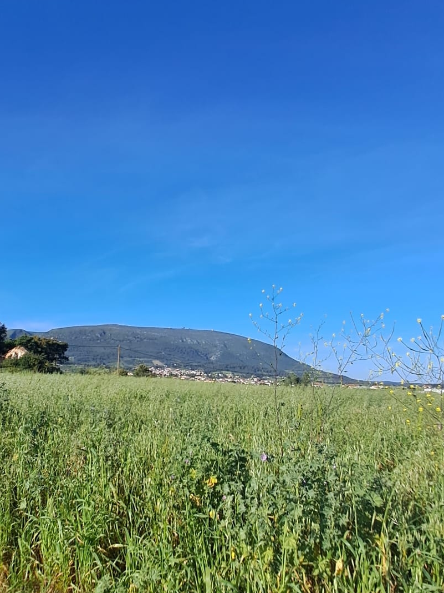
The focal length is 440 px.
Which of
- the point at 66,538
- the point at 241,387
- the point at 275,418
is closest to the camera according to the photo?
the point at 66,538

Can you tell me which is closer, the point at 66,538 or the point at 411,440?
the point at 66,538

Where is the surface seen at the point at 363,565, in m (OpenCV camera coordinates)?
(0.72, 1.42, 2.22)

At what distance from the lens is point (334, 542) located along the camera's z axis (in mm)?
2344

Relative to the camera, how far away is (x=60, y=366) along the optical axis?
5457 centimetres

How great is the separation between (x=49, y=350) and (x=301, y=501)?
196 ft

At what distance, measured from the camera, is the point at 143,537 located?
9.49ft

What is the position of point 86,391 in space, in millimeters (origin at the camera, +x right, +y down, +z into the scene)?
(-4011, 2905, 12320)

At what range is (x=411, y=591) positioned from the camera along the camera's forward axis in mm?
1894

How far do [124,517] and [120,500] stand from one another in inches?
6.1

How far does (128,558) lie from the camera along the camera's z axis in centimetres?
253

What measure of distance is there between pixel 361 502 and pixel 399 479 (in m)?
1.13

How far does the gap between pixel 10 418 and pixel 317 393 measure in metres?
5.17

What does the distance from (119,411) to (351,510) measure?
5.85 meters

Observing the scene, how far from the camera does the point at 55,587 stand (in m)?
2.67

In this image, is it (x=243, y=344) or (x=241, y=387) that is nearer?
(x=243, y=344)

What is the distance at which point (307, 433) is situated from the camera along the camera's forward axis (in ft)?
17.4

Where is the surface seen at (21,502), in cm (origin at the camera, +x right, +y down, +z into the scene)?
(-165, 172, 328)

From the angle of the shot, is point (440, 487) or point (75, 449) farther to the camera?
point (75, 449)

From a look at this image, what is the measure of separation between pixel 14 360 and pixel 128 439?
42101mm

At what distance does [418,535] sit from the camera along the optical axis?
2467 millimetres

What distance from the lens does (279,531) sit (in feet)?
8.28

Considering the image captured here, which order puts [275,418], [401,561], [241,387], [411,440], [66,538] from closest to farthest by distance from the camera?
[401,561]
[66,538]
[411,440]
[275,418]
[241,387]
